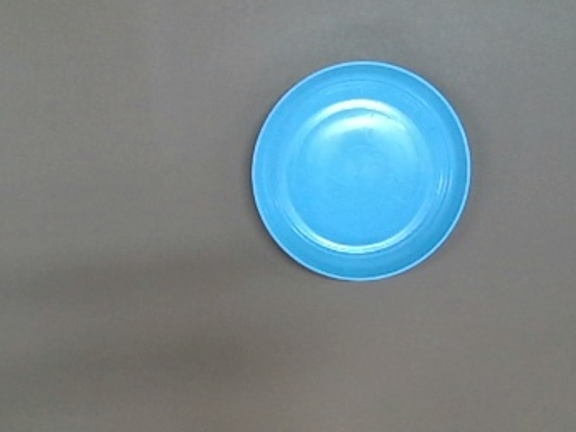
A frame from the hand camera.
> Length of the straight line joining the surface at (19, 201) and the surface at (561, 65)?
521 mm
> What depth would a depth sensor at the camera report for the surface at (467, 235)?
612 mm
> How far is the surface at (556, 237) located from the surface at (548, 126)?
105 mm
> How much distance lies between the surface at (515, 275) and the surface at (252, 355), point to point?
268 mm
